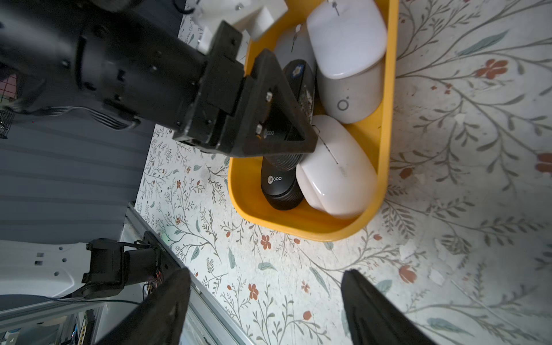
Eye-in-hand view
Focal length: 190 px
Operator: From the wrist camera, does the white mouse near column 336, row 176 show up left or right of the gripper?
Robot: Right
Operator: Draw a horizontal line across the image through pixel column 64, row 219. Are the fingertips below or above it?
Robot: Below
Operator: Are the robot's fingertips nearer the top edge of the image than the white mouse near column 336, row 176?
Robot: No
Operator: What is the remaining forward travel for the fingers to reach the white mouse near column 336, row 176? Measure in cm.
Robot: About 8.7 centimeters
